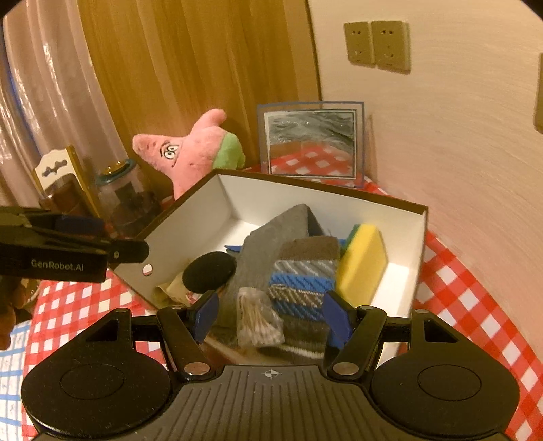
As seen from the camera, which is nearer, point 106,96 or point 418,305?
point 418,305

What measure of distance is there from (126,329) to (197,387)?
1.44 inches

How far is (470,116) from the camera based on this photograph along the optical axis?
0.222 m

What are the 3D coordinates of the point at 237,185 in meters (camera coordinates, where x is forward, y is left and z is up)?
(0.417, 0.057, 0.082)

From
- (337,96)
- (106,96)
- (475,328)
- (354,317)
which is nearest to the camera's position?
(354,317)

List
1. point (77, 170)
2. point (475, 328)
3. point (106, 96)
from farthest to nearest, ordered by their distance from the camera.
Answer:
point (77, 170) → point (106, 96) → point (475, 328)

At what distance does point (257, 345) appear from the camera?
0.248 metres

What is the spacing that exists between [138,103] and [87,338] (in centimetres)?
55.0

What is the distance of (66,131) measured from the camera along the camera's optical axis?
3.131 ft

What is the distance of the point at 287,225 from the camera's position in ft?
1.175

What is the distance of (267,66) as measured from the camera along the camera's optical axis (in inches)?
19.21

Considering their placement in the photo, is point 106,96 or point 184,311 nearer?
point 184,311

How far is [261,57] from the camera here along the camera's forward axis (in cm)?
47.1

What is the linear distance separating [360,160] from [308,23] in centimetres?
36.6

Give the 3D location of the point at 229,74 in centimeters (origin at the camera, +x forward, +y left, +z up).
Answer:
(47.6, 9.3, 35.4)

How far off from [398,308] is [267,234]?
8.48 inches

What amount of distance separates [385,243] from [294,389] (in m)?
0.317

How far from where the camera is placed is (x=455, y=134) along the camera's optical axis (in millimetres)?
261

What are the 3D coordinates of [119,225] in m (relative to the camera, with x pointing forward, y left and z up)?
(0.475, 0.323, 0.020)

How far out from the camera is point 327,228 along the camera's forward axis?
14.58 inches

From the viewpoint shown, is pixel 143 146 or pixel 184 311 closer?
pixel 184 311

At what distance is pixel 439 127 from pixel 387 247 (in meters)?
0.196

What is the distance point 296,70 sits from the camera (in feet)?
1.680
